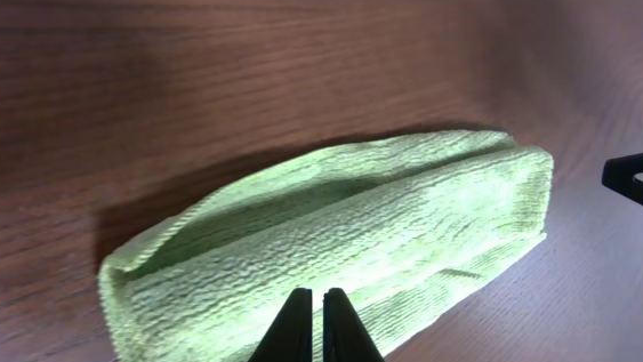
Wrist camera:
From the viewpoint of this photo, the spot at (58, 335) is 145 mm away.
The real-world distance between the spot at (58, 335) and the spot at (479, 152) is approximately 264 mm.
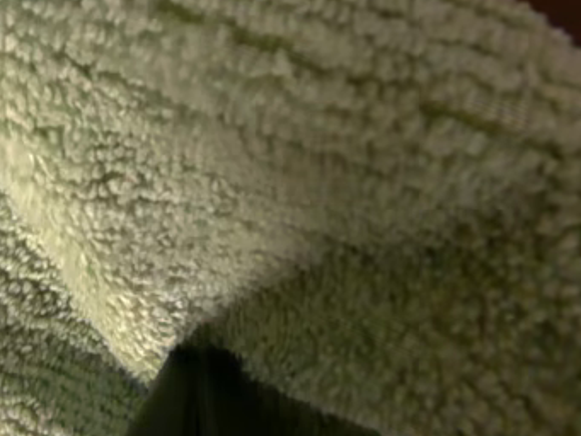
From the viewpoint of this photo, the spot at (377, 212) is 73 mm away.
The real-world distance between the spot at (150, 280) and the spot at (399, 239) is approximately 37 mm.
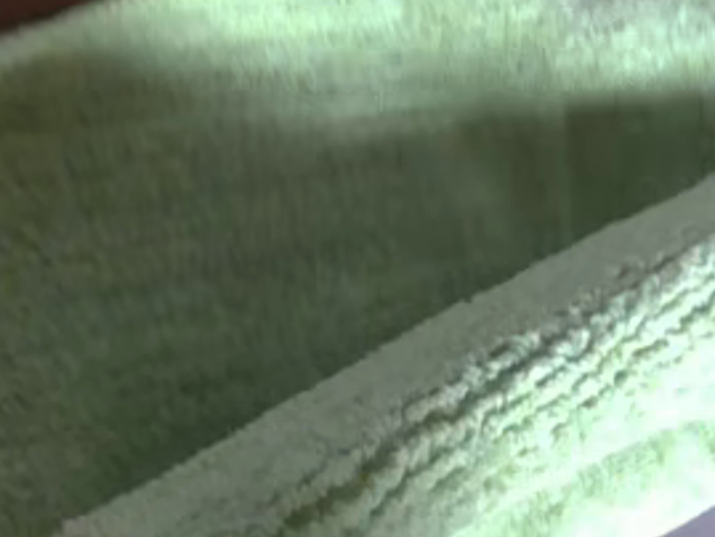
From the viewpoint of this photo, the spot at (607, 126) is 231 mm away.
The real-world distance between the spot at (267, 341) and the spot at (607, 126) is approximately 114 mm.
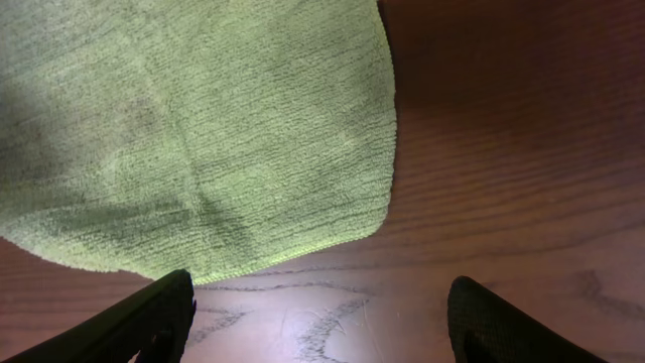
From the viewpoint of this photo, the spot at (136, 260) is 191 mm away.
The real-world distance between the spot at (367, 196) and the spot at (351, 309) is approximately 79 mm.
